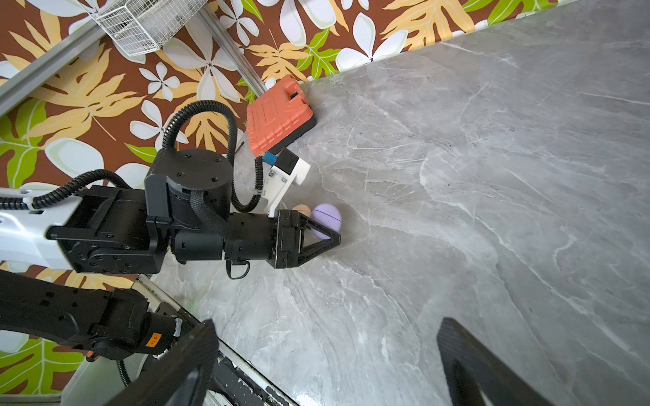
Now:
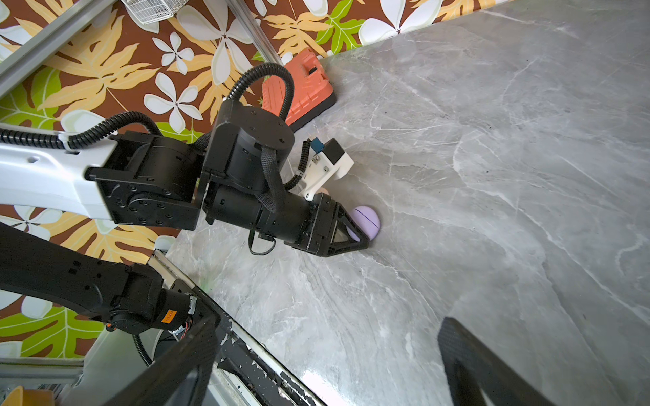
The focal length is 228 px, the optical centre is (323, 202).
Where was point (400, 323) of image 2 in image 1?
[376, 329]
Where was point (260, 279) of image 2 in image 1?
[245, 296]
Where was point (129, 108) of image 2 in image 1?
[114, 135]
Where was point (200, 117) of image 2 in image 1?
[186, 140]
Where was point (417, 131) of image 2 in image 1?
[389, 150]
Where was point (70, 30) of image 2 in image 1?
[58, 64]
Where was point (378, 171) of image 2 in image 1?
[355, 188]
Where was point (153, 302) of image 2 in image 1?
[136, 327]
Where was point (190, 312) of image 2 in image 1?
[175, 334]
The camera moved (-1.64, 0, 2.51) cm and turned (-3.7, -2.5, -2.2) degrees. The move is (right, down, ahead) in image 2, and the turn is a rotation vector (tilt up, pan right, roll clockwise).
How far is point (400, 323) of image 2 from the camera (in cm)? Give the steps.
In image 1: (376, 329)
Lens distortion: small, but non-square pixels can throw off triangulation
Depth ~ 27.1 cm
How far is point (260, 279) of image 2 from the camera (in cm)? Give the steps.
In image 1: (245, 296)
Lens distortion: small
With the camera's turn undone = (245, 296) rotated by (3.7, 2.5, 2.2) degrees = (255, 275)
Disparity in x = 255 - 260 = -5 px, too small to triangulate
Depth ~ 41.7 cm
